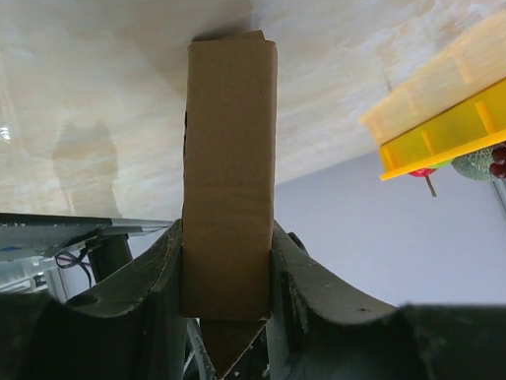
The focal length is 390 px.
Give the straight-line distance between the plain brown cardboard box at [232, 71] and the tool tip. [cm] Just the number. 6.1
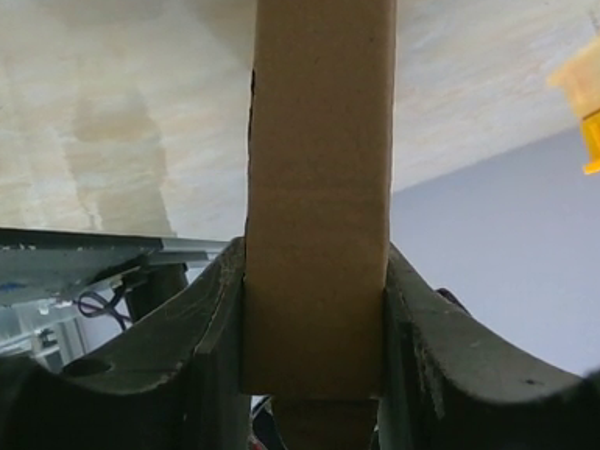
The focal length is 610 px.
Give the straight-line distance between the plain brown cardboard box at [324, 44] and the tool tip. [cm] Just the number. 5.6
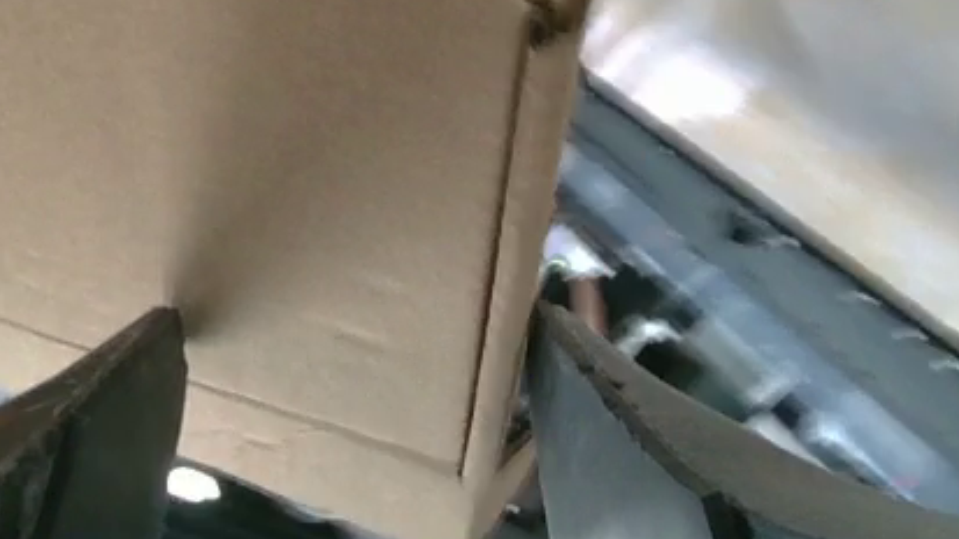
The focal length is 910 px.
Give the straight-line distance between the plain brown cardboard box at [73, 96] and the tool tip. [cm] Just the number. 5.6
